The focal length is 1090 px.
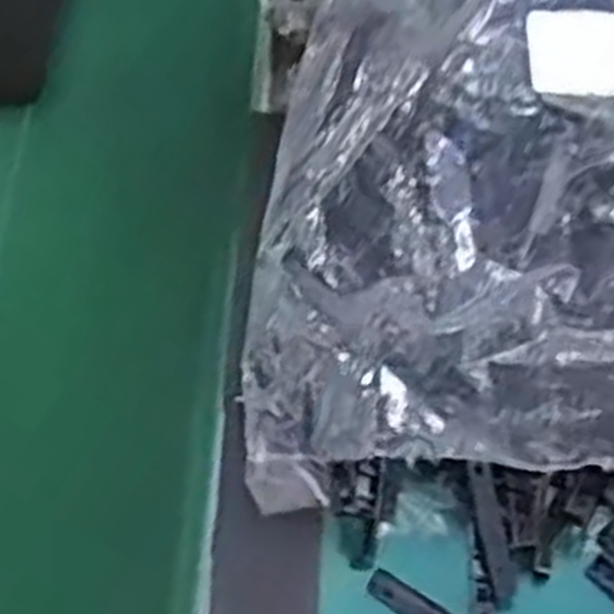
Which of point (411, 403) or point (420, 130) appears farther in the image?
point (420, 130)

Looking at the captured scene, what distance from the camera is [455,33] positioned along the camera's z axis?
0.518 meters

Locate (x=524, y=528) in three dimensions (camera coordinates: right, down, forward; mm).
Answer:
(91, 93, 446)

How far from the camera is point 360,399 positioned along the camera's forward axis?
1.481 feet

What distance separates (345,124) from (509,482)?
18.3cm

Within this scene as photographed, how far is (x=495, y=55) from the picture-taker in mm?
503

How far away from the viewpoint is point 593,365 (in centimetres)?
44.4

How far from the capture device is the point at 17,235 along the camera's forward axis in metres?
0.587

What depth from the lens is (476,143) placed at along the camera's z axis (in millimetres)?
489

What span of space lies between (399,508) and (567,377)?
0.090 meters

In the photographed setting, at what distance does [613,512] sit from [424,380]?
10.0 centimetres

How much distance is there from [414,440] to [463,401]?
2.8 cm

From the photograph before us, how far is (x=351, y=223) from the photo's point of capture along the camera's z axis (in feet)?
1.638

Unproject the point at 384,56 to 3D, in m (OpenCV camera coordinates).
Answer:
(0.037, -0.116, 0.527)

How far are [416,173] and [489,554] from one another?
0.563ft

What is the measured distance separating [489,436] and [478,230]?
9.1 centimetres

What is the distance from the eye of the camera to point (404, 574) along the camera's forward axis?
0.443 m

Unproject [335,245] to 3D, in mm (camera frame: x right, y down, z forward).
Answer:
(13, -27, 496)

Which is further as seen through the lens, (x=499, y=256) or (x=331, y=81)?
(x=331, y=81)

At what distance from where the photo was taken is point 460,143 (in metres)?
0.489

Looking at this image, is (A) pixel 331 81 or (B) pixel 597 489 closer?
(B) pixel 597 489
